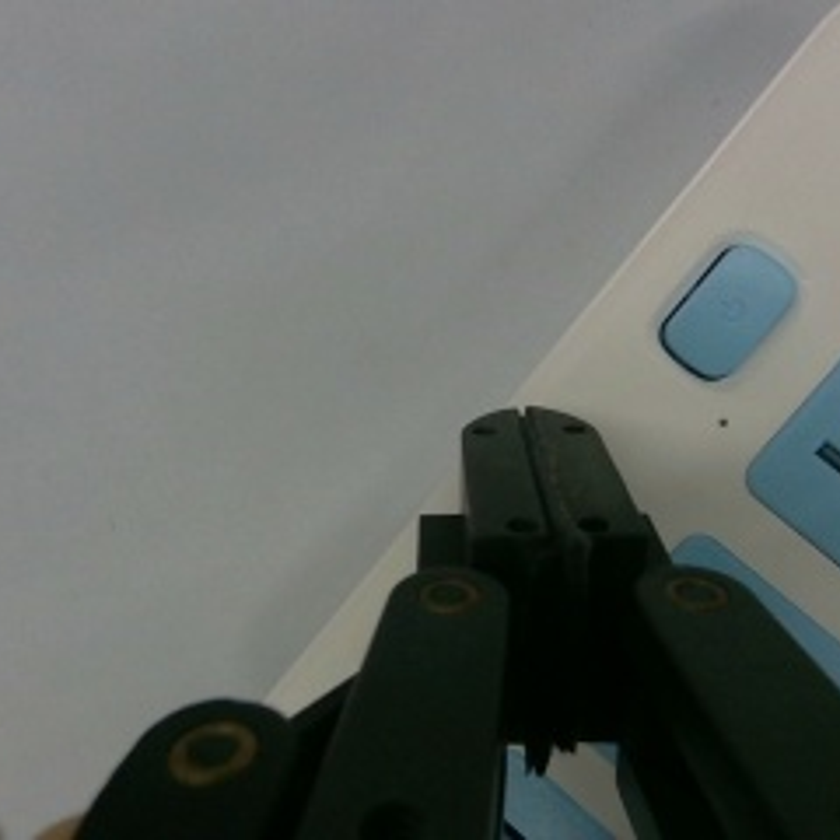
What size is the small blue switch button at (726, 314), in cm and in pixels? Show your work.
Physical size: about 1.8 cm
Opposite edges: (683, 366), (774, 259)
Size in the image = sqrt((774 - 683)^2 + (366 - 259)^2) = 140 px
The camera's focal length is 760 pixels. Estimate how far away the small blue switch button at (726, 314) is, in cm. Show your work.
Distance from the camera = focal length * physical size / size in the image = 760 * 1.8 / 140 = 9.8 cm
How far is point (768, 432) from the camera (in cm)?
10.3
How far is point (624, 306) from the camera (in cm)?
10.7
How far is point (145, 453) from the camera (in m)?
0.154
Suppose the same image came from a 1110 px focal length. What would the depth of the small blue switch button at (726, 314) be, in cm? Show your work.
Distance from the camera = focal length * physical size / size in the image = 1110 * 1.8 / 140 = 14.3 cm
